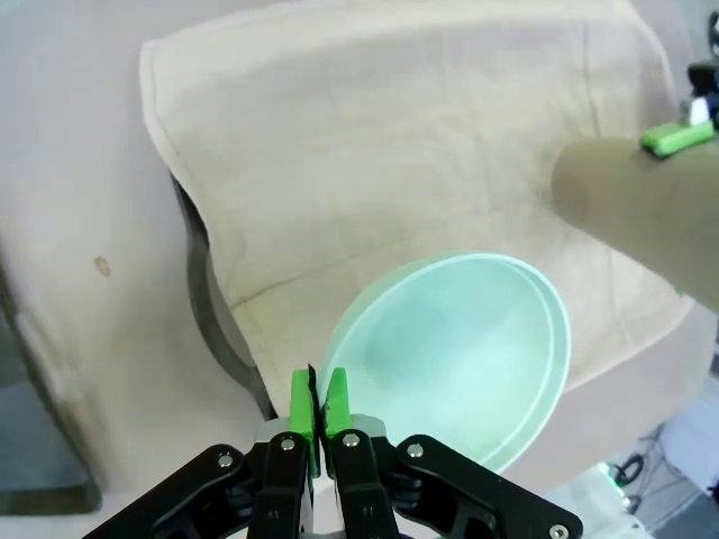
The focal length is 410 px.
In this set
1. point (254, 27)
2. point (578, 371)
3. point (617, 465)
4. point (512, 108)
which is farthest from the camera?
point (617, 465)

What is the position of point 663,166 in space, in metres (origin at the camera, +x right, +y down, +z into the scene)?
(0.152, -0.054, 0.152)

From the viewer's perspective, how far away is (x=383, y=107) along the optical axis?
0.802ft

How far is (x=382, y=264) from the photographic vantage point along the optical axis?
0.883ft

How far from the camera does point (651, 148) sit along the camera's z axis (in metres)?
0.16

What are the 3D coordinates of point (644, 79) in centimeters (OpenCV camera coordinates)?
(25.2, -17.1, 25.5)

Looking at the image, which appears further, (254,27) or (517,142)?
(517,142)

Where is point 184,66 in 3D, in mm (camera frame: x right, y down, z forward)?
(-105, -134, 220)

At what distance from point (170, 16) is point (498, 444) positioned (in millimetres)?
325

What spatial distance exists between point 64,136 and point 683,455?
8.165 ft

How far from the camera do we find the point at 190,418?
11.40 inches

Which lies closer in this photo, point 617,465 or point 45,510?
point 45,510

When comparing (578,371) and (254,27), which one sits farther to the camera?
(578,371)

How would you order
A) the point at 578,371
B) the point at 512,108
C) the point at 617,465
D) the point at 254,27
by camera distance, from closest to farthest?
the point at 254,27
the point at 512,108
the point at 578,371
the point at 617,465

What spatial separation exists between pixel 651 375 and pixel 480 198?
0.966ft

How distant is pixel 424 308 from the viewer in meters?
0.15

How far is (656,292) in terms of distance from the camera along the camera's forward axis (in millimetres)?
304

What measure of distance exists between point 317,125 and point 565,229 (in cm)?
20.0

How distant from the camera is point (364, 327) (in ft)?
0.49

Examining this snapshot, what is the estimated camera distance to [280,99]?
9.06 inches

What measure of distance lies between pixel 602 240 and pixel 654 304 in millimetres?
151

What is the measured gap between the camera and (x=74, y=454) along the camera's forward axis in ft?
0.89

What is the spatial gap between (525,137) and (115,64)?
295 mm
